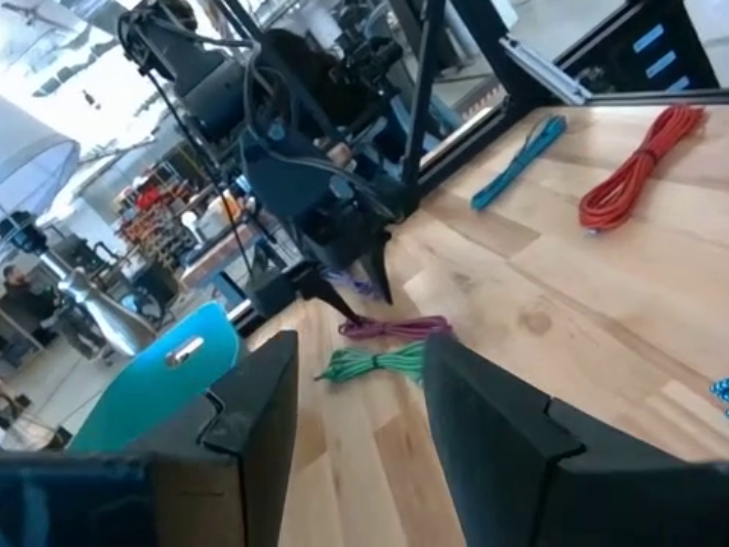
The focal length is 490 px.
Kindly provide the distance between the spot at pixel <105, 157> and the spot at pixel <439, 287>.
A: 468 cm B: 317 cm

A

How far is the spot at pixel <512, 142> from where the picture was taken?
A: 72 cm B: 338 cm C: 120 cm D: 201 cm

A

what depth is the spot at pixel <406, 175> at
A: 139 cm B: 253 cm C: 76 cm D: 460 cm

C

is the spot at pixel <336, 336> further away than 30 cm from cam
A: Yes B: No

A

